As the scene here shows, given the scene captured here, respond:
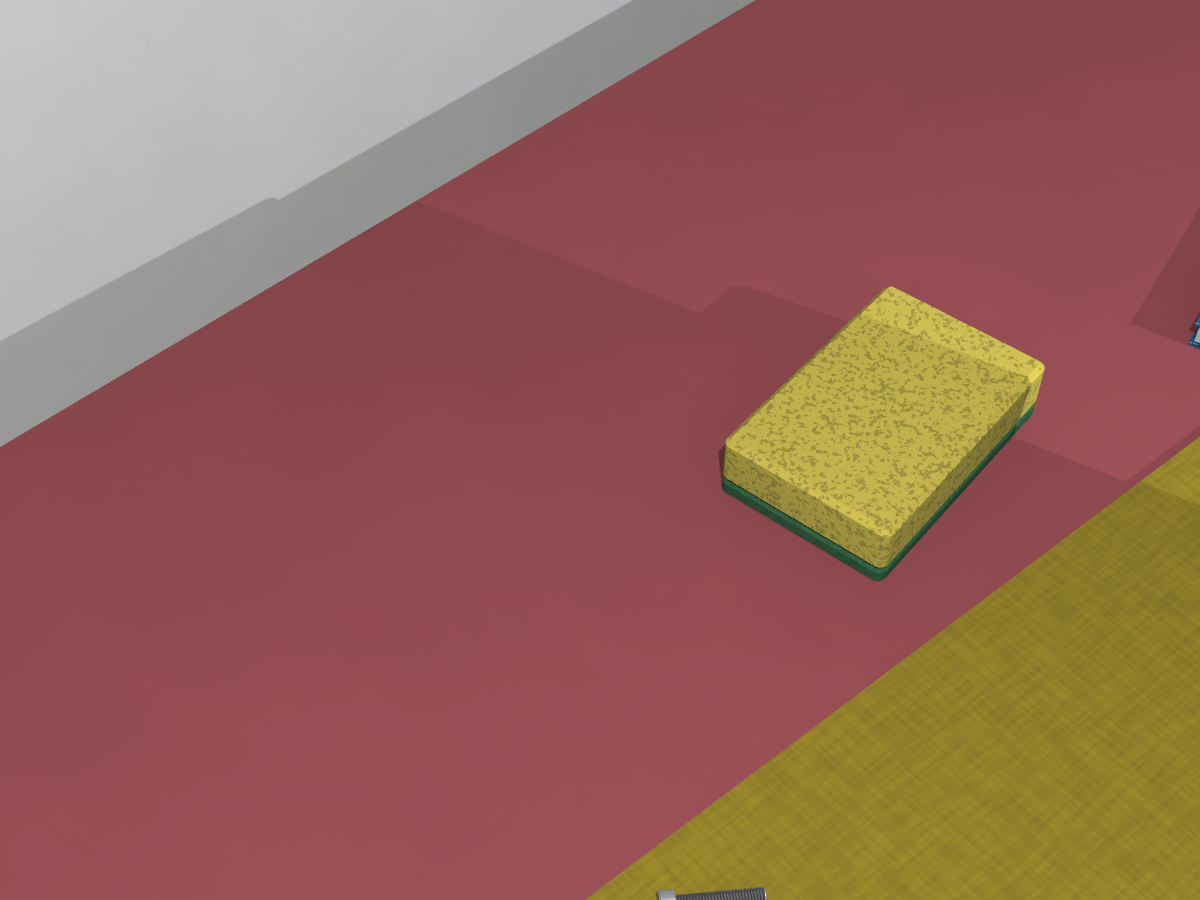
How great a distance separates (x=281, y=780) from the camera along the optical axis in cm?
52.2

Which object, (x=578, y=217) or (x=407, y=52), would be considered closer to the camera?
(x=578, y=217)

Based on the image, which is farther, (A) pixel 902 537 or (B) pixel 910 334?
(B) pixel 910 334

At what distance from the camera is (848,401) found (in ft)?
1.943

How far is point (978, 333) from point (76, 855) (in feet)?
1.126

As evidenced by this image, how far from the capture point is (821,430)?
0.583 meters

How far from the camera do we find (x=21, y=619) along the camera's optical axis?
56.2cm

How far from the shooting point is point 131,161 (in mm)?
675

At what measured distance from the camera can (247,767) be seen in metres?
0.525

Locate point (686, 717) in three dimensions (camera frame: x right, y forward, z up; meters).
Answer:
(0.027, 0.537, -0.082)

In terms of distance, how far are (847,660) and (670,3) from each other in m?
0.431

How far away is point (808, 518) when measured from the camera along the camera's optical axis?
57.5cm

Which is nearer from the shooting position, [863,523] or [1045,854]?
[1045,854]

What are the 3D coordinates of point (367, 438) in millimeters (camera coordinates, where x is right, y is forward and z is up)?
(-82, 615, 4)

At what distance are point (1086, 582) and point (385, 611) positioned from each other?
22.8cm

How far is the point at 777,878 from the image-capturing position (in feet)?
1.633

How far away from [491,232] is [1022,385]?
0.218 meters
